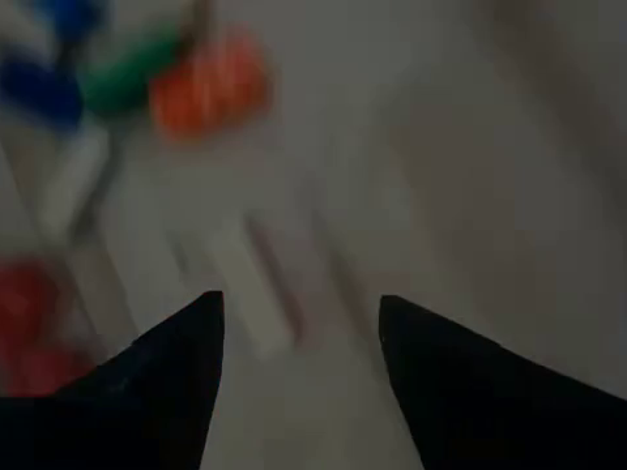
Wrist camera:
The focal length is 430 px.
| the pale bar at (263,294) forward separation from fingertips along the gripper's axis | 0.12 meters. |
